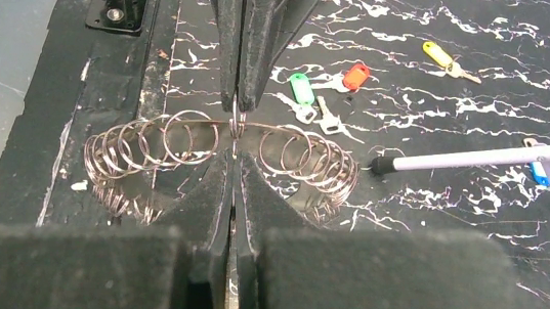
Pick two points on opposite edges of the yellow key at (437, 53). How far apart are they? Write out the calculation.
Actual size: about 4.6 cm
Edges: (425, 42), (449, 64)
Size in pixels = sqrt((449 - 425)^2 + (64 - 42)^2) = 33 px
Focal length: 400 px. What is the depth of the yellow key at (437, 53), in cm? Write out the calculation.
Distance = focal length * actual size / size in pixels = 400 * 4.6 / 33 = 55.8 cm
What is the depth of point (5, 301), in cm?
3.0
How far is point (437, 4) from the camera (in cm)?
63.8
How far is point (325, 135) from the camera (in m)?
0.469
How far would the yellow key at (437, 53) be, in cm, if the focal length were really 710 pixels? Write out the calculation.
Distance = focal length * actual size / size in pixels = 710 * 4.6 / 33 = 99.0 cm
